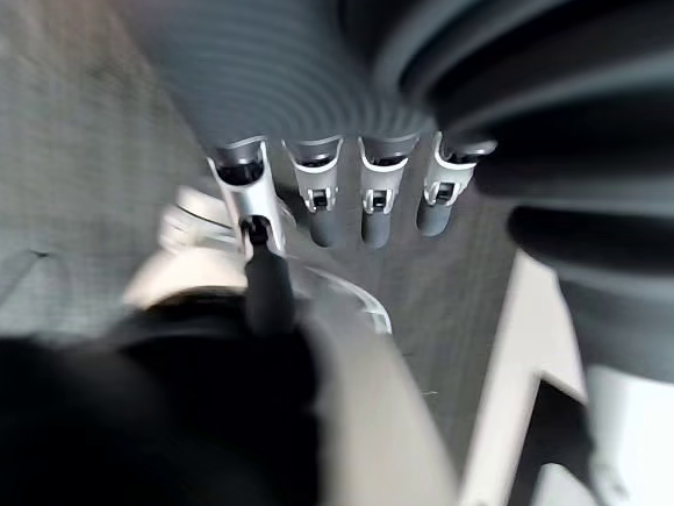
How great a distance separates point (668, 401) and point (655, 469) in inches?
1.39

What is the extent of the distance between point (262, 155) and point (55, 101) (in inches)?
23.23

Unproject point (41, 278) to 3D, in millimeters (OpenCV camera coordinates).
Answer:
(-476, 43, 610)

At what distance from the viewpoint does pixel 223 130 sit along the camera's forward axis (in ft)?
0.304

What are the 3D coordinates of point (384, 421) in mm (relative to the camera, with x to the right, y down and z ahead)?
(17, 61, 126)

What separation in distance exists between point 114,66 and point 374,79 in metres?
0.600

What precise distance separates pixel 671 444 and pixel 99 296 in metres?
0.731

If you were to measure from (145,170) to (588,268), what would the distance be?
62.7cm

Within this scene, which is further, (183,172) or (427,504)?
(183,172)

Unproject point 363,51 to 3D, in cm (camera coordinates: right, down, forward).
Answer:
(0.5, -3.5, 6.7)

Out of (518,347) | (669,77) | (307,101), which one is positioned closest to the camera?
(669,77)

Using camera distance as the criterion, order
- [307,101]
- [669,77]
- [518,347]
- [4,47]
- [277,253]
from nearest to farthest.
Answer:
[669,77]
[307,101]
[277,253]
[4,47]
[518,347]

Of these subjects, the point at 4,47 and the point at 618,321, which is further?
the point at 4,47

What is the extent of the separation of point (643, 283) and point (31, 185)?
0.718 metres

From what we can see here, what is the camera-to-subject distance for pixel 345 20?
0.063 metres

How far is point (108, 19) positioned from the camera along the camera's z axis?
51.8 centimetres

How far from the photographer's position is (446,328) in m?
0.760

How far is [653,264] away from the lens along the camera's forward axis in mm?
62

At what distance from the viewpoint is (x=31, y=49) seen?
51.5 centimetres

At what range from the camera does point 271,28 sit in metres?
0.066

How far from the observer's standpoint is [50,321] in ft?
2.082

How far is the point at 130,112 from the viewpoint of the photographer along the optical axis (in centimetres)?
55.5

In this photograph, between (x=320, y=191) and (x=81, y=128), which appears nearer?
(x=320, y=191)
